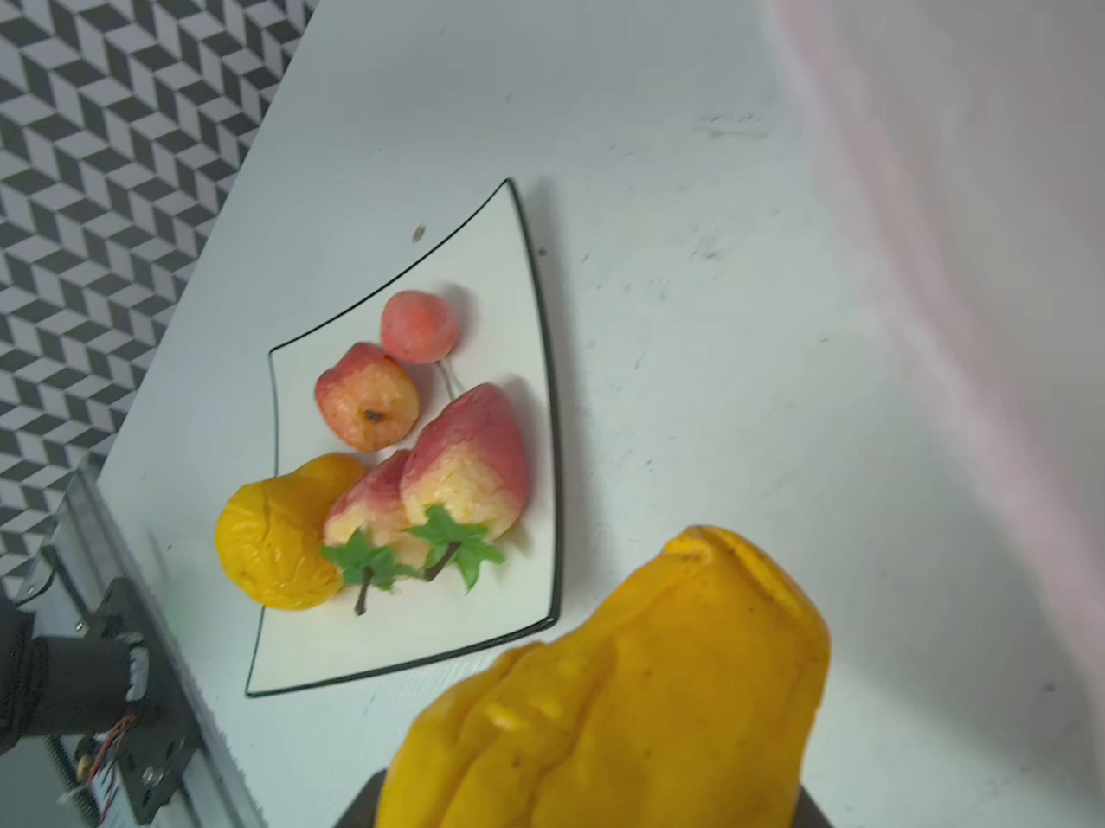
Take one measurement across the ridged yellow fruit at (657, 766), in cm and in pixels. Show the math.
True size ≈ 5.0 cm
Opposite edges: (410, 727), (798, 789)
Apparent size = √((798 - 410)² + (789 - 727)²) = 393 px
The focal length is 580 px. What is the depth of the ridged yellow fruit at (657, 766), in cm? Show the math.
Depth = focal length × true size / apparent size = 580 × 5.0 / 393 = 7.4 cm
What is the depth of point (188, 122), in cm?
58.5
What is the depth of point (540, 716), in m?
0.073
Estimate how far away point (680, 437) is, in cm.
23.7
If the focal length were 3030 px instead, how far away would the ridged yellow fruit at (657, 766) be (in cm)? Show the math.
Depth = focal length × true size / apparent size = 3030 × 5.0 / 393 = 38.5 cm
